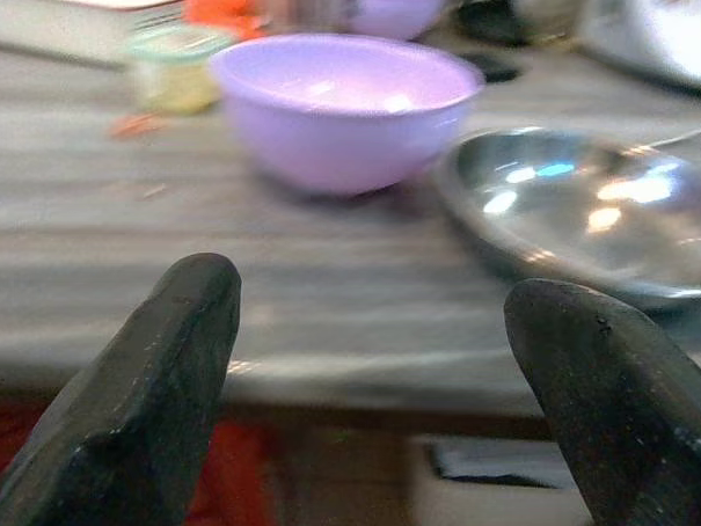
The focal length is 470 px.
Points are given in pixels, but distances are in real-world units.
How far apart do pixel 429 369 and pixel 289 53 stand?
0.21 meters

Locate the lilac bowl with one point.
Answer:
[342,108]

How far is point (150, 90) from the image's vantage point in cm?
33.5

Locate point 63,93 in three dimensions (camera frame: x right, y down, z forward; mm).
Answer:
(-213, -126, 345)

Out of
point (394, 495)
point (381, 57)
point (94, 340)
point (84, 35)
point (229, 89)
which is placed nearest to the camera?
point (94, 340)

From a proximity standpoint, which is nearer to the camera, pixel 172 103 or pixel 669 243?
pixel 669 243

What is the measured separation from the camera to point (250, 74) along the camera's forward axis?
0.845 feet

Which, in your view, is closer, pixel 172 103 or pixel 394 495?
pixel 172 103

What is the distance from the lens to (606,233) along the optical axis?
237 mm

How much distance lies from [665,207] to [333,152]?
0.18 metres

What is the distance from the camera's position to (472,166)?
0.804ft

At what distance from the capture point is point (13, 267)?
190 millimetres

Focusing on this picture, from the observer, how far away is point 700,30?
0.47 metres

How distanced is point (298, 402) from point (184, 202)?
0.412 ft

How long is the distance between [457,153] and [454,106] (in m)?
0.04

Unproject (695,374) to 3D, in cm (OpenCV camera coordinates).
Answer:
(4.6, 1.5, 6.3)

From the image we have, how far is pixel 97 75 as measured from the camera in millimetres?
379

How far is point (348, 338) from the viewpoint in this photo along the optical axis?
0.567ft
